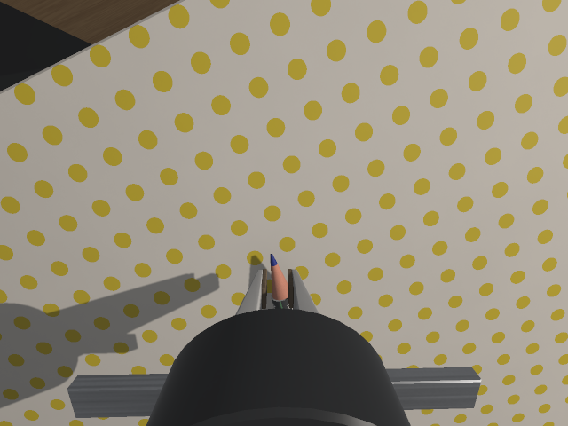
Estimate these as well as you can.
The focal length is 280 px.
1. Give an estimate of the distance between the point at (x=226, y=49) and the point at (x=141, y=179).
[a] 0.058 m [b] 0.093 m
[b]
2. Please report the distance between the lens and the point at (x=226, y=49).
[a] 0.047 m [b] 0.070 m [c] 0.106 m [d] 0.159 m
[d]
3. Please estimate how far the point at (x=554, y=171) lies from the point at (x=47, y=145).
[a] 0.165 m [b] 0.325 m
[b]
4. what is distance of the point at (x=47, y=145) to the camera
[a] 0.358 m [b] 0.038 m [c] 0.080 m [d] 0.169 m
[d]
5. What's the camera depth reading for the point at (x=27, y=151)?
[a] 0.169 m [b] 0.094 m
[a]
